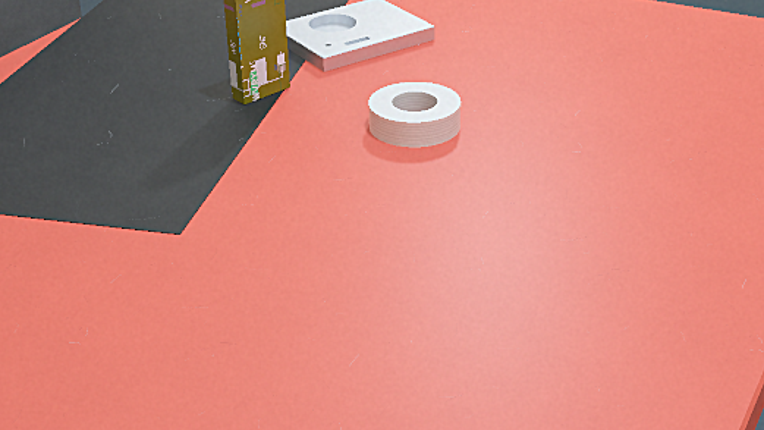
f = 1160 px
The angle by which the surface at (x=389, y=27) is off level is 0°.
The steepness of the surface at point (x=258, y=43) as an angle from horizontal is 90°.
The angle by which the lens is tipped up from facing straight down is 58°.
